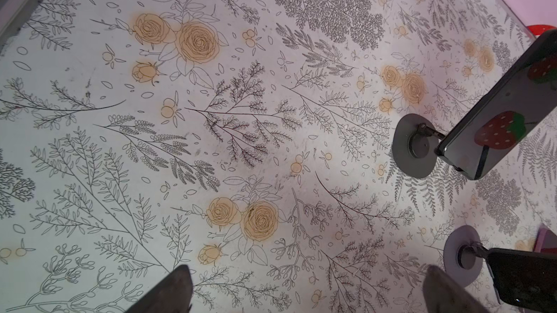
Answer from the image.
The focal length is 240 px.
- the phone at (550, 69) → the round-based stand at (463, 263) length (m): 0.260
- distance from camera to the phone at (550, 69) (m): 0.226
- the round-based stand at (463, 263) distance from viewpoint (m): 0.344
